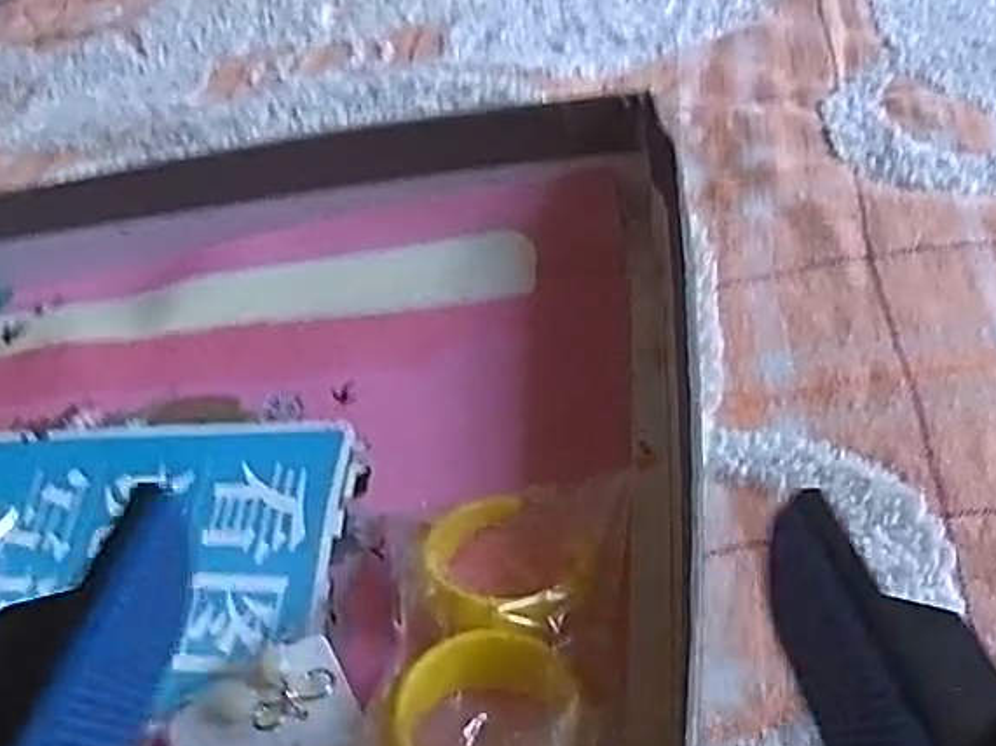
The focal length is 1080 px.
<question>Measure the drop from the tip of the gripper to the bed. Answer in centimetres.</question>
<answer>8.0 centimeters</answer>
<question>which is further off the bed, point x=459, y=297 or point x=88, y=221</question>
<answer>point x=88, y=221</answer>
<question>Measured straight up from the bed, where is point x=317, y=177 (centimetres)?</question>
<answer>2.4 centimeters</answer>
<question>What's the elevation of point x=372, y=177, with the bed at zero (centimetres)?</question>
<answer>2.2 centimeters</answer>
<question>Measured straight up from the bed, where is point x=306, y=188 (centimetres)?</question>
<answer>2.2 centimeters</answer>
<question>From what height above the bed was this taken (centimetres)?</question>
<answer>18.6 centimeters</answer>
